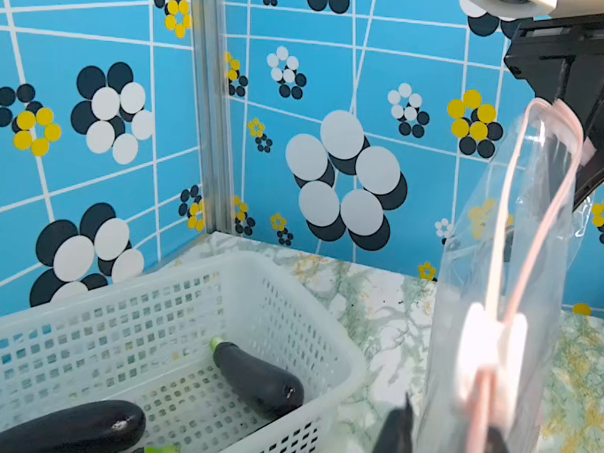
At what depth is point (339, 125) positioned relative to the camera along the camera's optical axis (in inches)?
32.79

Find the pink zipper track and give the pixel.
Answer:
(497, 254)

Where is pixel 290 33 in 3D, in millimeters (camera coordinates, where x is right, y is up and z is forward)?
(-16, 300, 815)

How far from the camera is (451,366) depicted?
3.57 inches

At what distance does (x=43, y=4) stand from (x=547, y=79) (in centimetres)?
61.1

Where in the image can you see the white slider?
[492, 350]

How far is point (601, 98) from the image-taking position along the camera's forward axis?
20.3 cm

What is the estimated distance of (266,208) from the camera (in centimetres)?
96.3

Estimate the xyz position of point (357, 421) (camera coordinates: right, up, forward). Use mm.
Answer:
(65, -191, 556)

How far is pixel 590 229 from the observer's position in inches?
27.09

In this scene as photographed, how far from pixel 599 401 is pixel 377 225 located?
0.434 m

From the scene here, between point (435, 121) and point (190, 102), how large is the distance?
417 millimetres

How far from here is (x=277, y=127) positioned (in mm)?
890

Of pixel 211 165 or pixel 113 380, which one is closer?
pixel 113 380

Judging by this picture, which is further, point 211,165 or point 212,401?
point 211,165

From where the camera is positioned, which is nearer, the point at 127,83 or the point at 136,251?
the point at 127,83

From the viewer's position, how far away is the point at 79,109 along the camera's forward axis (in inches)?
28.16

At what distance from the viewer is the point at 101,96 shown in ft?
2.415

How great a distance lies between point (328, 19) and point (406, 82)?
159 mm
